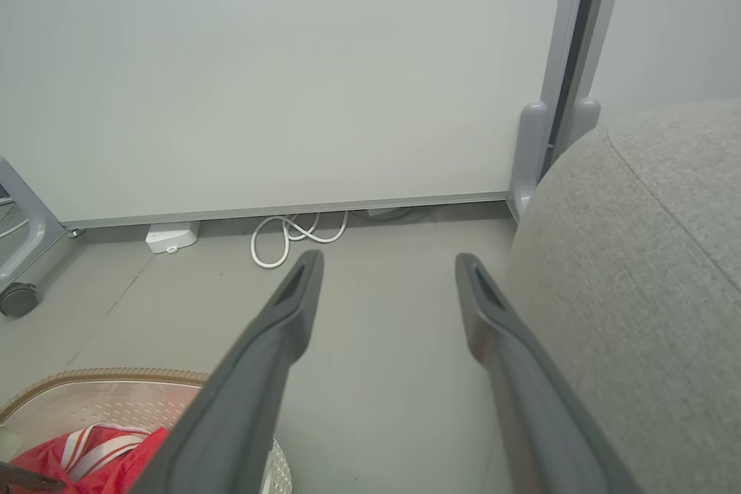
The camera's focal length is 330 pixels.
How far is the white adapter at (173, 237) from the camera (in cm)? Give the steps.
Real size ~ 10.0 cm
Endpoints: (145, 240), (196, 236)
Size in pixels = sqrt((196 - 145)**2 + (240 - 236)**2) = 51 px
Depth = focal length * real size / size in pixels = 330 * 10.0 / 51 = 64.7 cm
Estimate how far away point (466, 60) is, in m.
0.466
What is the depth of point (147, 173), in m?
0.594
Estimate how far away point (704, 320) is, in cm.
12.9
